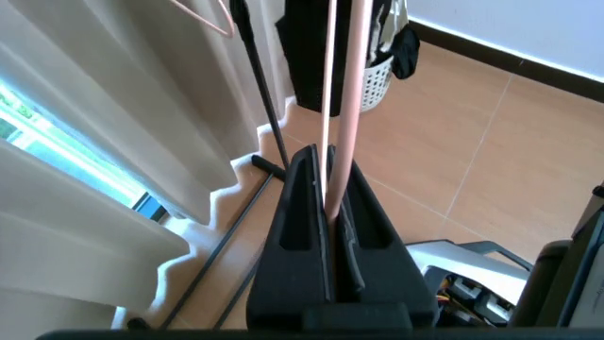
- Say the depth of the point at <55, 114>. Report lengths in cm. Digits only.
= 56.4
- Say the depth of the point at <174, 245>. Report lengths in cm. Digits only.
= 110.8
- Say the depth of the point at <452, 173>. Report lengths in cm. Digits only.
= 122.0
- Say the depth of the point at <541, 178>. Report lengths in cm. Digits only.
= 116.7
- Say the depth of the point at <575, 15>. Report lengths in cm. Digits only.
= 110.3
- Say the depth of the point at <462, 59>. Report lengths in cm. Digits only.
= 146.7
